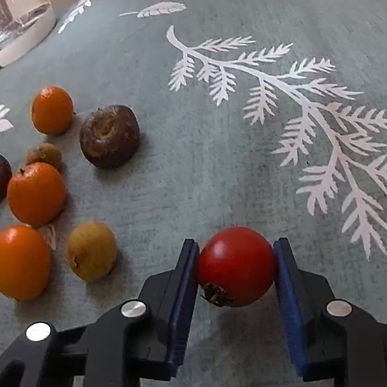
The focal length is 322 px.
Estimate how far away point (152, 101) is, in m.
0.226
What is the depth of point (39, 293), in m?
0.137
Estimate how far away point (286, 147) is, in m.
0.172
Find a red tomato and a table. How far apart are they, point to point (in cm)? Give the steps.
Red tomato: pixel (235, 266), depth ≈ 10.3 cm
Table: pixel (239, 145), depth ≈ 17.9 cm
Gap in the image plane ≈ 4.5 cm
Depth gap = 17.9 - 10.3 = 7.6 cm
Total distance = √(gap in the image plane² + depth gap²) = √(4.5² + 7.6²) = 8.8 cm
